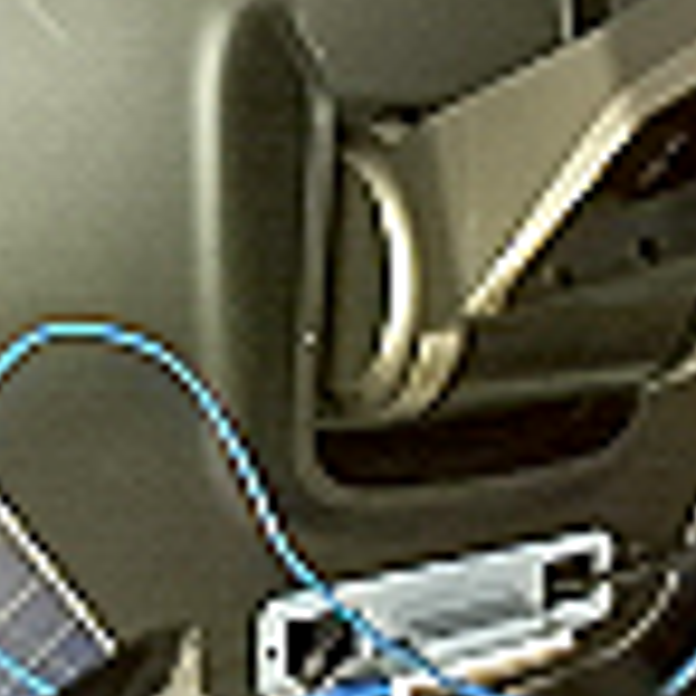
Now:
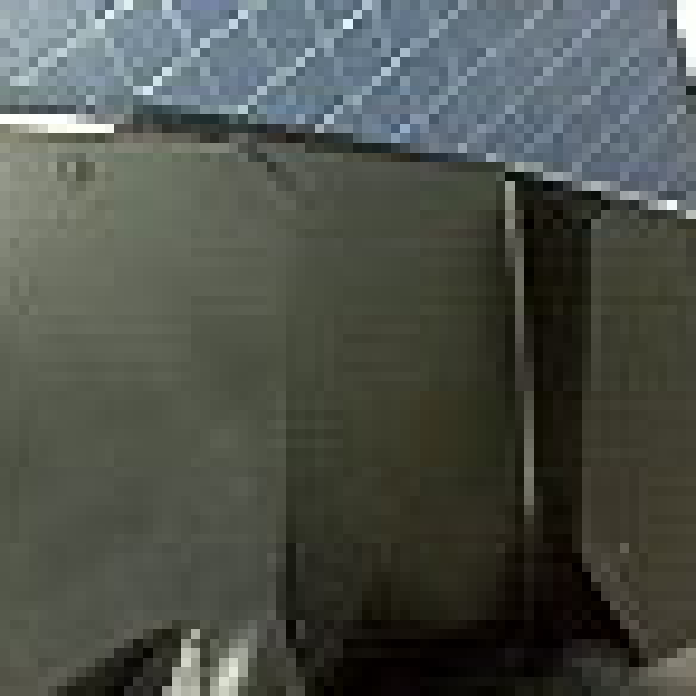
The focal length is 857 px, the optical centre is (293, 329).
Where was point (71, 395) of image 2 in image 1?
out of view
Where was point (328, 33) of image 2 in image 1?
out of view
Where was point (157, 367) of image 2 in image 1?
out of view
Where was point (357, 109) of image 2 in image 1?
out of view
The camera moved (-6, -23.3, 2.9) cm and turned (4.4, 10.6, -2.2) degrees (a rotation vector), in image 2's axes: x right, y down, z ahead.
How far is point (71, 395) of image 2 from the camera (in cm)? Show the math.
Same point in image 1: out of view, so can't triangulate
Depth ≈ 29.7 cm
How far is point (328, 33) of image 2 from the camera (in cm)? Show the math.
Same point in image 1: out of view, so can't triangulate
Depth ≈ 65.6 cm
